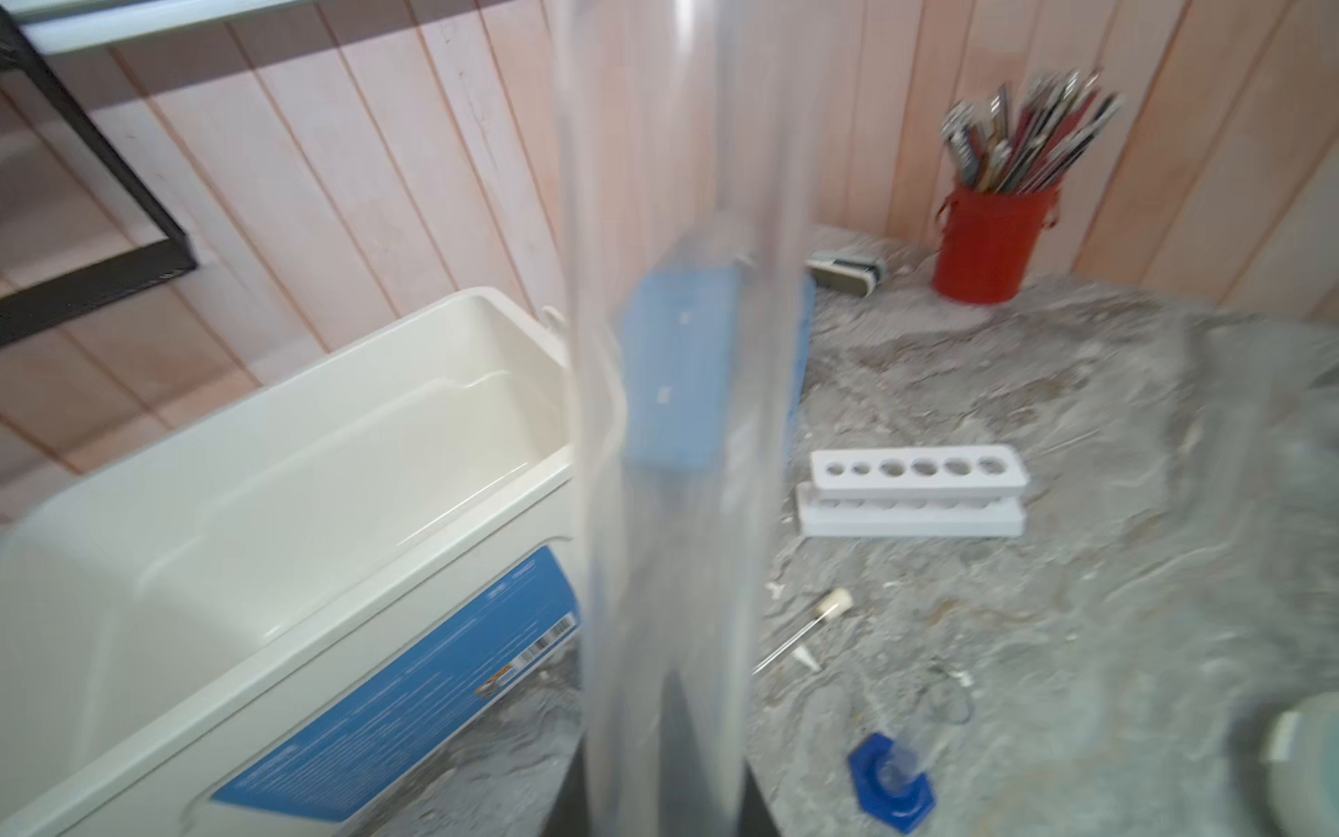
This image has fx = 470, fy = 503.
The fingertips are 23.5 centimeters off the countertop.
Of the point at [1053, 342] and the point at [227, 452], the point at [227, 452] is higher.
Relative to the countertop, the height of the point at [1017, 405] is 0.0 centimeters.
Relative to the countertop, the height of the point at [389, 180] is 22.7 centimeters.
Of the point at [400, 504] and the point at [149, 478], the point at [400, 504] is lower.
